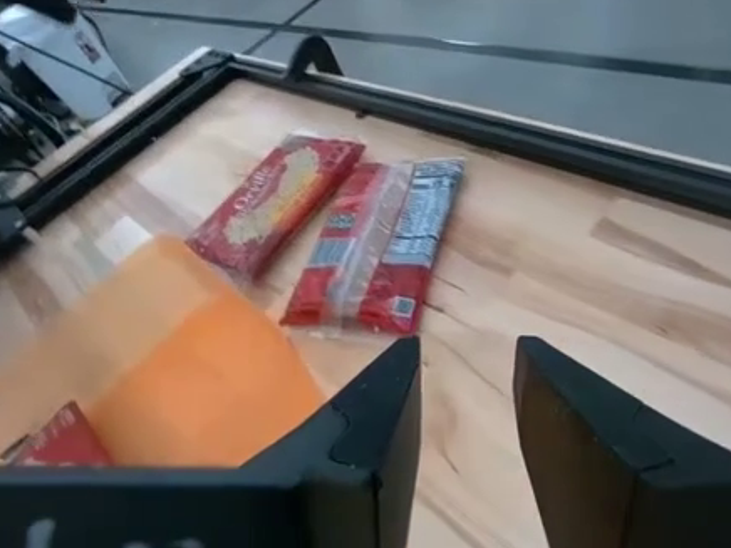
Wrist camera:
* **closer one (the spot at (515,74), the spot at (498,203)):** The spot at (498,203).
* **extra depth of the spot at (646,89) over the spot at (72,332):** 1554mm.
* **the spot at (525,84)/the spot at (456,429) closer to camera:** The spot at (456,429).
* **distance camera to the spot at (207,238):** 493mm.
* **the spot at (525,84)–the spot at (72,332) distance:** 2218mm.
